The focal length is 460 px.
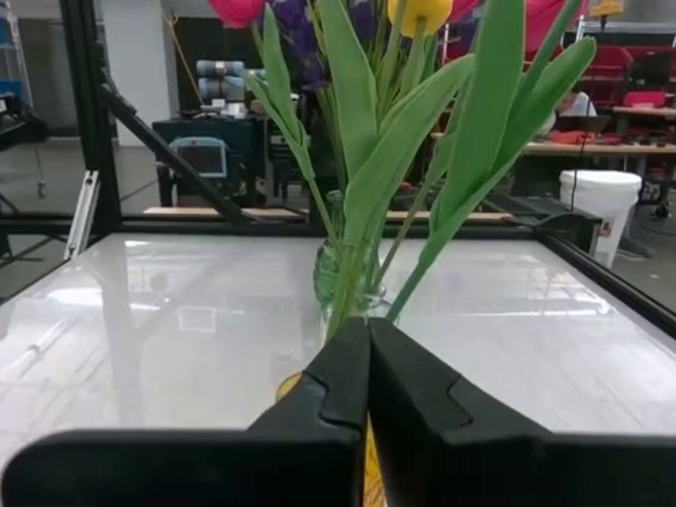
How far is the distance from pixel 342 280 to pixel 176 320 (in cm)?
31.4

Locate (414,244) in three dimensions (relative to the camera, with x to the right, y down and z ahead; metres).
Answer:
(0.122, -0.015, 0.734)

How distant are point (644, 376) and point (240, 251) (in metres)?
0.510

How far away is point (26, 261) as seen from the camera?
2.870 m

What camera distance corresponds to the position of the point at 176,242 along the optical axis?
70.0 centimetres

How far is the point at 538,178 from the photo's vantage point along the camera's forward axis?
330.6 cm

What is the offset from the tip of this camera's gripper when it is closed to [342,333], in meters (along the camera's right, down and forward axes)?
(-0.007, -0.003, -0.015)

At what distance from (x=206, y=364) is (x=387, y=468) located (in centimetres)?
35.5

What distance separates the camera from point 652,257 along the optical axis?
3.230m

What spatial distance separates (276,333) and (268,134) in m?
2.368

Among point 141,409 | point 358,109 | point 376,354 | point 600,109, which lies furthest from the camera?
point 600,109

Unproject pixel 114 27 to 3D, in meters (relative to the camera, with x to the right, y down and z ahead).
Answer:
(-2.306, -2.333, 4.611)

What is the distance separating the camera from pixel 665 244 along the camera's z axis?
137.58 inches

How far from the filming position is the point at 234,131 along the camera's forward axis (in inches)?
104.56

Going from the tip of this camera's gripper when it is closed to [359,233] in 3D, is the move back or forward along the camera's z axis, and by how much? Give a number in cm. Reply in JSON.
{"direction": "forward", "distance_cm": 10.7}

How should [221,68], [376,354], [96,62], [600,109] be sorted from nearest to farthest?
[376,354] → [96,62] → [221,68] → [600,109]

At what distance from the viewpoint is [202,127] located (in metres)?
2.629

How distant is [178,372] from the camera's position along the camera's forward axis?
1.289 feet

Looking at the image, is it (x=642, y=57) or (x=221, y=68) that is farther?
(x=642, y=57)

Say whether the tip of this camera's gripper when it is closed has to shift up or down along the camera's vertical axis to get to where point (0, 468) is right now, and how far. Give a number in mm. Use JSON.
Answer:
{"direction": "down", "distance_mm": 120}

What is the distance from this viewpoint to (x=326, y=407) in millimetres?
63

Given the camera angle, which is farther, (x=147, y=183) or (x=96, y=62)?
(x=147, y=183)

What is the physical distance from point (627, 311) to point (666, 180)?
3896 mm

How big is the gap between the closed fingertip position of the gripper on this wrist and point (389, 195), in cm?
11.8

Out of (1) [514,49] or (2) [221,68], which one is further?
(2) [221,68]

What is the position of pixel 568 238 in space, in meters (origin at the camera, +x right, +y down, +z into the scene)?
(0.383, -0.025, 0.765)

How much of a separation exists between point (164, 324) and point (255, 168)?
247.9cm
